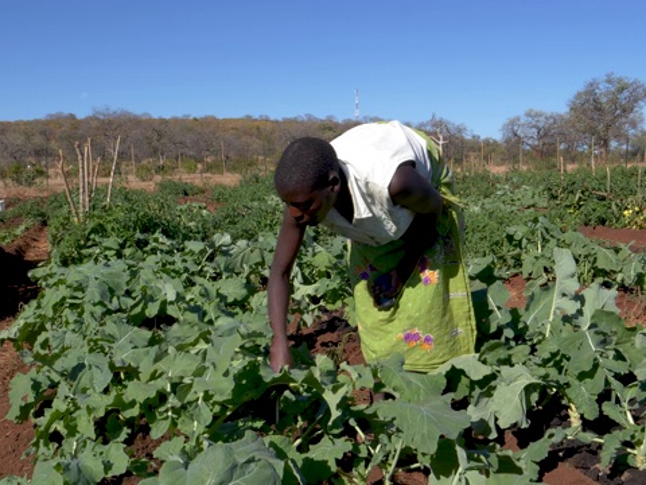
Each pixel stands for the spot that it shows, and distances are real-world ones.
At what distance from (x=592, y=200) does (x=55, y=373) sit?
1204cm

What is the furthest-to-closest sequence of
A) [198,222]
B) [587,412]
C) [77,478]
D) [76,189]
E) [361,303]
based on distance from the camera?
[76,189], [198,222], [361,303], [587,412], [77,478]

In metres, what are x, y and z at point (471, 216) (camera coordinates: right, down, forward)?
(2.17, -0.38, 9.65)

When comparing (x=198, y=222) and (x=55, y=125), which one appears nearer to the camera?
(x=198, y=222)

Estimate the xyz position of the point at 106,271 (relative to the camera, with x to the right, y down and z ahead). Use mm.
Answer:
(-1447, 194, 4452)

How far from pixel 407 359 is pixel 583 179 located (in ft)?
39.7

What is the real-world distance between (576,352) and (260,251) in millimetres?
3383

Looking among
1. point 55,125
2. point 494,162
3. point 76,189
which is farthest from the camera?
point 55,125

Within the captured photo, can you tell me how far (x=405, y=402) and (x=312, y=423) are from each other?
53cm

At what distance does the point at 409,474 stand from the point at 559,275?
130cm

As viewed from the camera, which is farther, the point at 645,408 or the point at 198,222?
the point at 198,222

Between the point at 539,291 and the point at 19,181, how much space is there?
31483 mm

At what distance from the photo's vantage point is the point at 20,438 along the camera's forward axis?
12.2 ft

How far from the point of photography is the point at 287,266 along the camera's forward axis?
279 cm

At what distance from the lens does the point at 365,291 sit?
3.18m

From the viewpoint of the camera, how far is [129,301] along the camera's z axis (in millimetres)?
4144

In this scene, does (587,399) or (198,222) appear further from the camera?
(198,222)

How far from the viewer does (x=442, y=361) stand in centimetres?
312

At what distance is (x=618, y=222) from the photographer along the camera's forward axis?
1235cm

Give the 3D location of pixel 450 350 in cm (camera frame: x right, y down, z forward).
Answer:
(60, 51, 312)

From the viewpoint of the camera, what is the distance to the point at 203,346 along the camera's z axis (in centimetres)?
300

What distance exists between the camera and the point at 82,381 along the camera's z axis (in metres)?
2.81

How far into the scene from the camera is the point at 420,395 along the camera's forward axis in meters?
2.46
